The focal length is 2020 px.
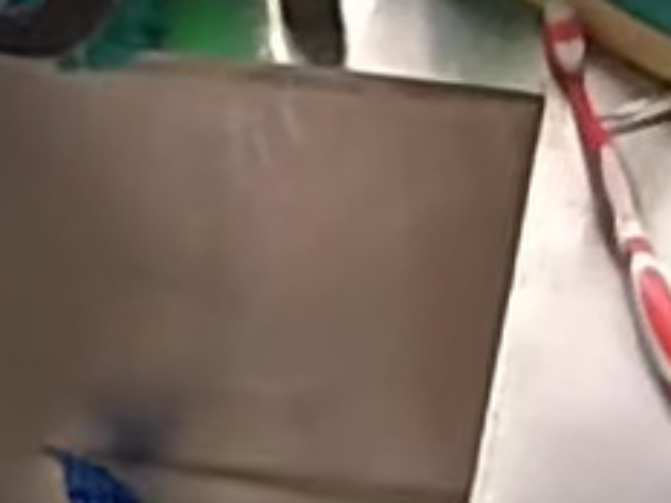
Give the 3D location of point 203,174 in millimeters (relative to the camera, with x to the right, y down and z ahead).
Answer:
(-73, -43, 1124)

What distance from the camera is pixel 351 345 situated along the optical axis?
1.067m

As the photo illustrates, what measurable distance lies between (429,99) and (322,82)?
4.5 cm

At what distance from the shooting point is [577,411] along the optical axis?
705 mm

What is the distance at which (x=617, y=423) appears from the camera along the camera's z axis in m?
0.700

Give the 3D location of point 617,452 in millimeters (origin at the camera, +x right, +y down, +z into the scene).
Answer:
(97, 69, 693)

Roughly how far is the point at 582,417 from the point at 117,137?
19.92 inches

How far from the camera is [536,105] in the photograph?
0.784 meters

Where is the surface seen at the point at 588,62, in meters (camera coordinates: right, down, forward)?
(0.099, -0.074, 0.785)

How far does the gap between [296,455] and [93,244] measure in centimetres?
17.8

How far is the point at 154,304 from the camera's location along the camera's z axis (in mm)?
1137

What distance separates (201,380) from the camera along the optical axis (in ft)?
3.686

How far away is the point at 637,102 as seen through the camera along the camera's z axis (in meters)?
0.787

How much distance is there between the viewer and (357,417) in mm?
1064

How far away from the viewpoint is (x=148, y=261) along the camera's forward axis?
113.9 centimetres
